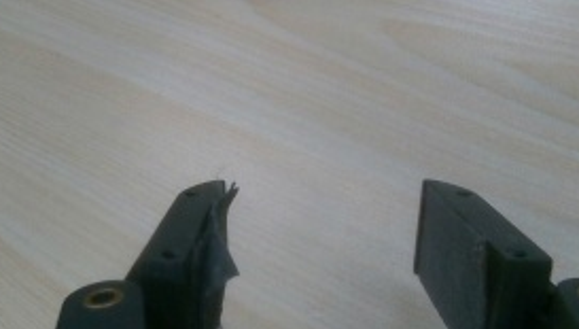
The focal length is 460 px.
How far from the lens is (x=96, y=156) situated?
0.591 feet

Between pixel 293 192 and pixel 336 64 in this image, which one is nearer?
pixel 293 192

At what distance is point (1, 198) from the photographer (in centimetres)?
18.0

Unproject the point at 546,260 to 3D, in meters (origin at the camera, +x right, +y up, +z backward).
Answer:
(0.040, -0.015, -0.071)

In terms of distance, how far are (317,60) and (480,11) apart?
0.207 feet

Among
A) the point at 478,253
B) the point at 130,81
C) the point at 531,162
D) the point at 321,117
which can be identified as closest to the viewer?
the point at 478,253

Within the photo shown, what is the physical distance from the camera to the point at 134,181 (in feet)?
0.56

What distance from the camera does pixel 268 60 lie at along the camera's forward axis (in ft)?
0.61

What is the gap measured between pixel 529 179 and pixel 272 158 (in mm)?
83

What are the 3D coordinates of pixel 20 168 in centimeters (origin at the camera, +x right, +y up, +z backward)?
(-11.0, -0.2, -18.5)

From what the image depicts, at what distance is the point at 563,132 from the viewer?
5.84 inches

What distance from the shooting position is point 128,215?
16.5 cm

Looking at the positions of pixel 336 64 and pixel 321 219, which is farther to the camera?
pixel 336 64

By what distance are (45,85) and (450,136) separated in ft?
0.56

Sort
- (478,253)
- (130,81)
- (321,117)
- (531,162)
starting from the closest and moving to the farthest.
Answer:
(478,253)
(531,162)
(321,117)
(130,81)

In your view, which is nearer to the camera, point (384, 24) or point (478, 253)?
point (478, 253)

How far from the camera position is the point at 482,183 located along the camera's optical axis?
0.478 feet

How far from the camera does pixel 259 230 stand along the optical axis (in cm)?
15.3

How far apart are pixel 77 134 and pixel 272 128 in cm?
8.2

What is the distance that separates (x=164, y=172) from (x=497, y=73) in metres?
0.12

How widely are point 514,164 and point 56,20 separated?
21.2 centimetres

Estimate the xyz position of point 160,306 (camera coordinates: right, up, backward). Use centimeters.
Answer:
(-2.0, -2.2, -7.0)

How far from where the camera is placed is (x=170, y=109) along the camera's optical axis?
18.4 centimetres
